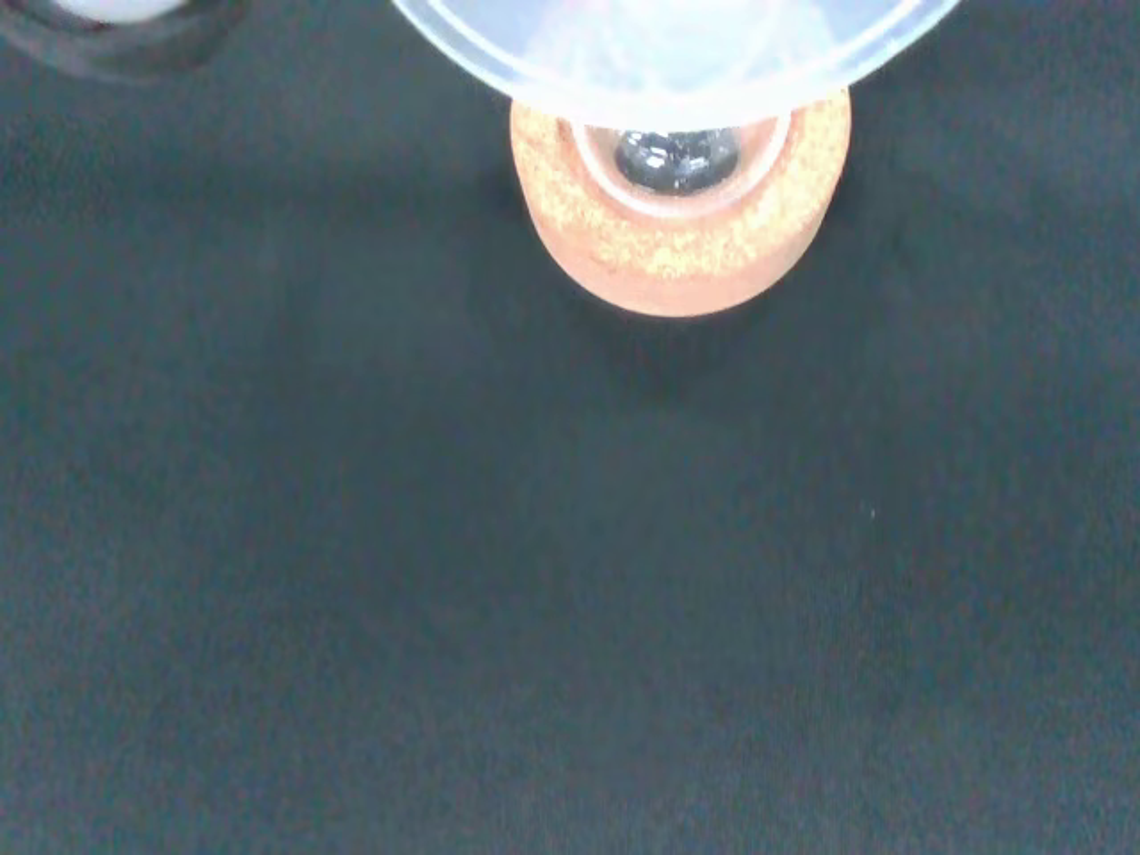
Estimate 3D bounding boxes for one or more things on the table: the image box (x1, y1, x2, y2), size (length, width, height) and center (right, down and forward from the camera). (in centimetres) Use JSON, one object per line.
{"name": "round cork ring", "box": [511, 91, 851, 317], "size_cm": [7.7, 4.5, 2.9], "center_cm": [2.6, -5.1, 26.2]}

